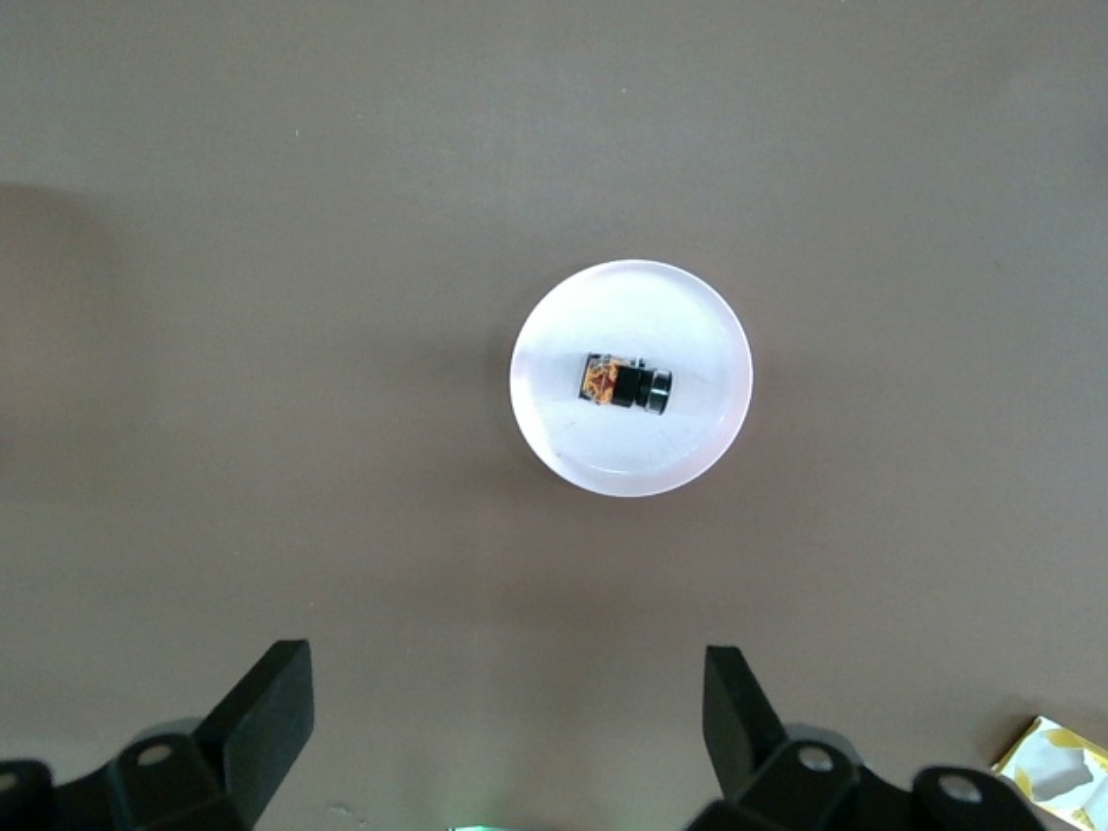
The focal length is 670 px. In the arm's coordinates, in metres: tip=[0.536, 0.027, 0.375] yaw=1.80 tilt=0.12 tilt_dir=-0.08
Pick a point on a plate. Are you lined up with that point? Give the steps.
Plate: pixel (632, 310)
Spot straight below the gripper: (557, 384)
Gap right in the picture: about 0.059 m
Gap up in the picture: about 0.057 m
Picture right, in the arm's axes = (cos(yaw), sin(yaw)) = (cos(1.80), sin(1.80)) = (-0.227, 0.974)
Picture up, in the arm's axes = (-sin(yaw), cos(yaw)) = (-0.974, -0.227)
Move = gap right * picture right + gap up * picture up = 0.059 * (-0.227, 0.974) + 0.057 * (-0.974, -0.227) = (-0.069, 0.045) m
New position = tip + move = (0.536, 0.027) + (-0.069, 0.045) = (0.467, 0.072) m
Length of the move = sqrt((-0.069)^2 + 0.045^2) = 0.082 m
Lined up (within 0.02 m)? 0.082 >= 0.02, so no
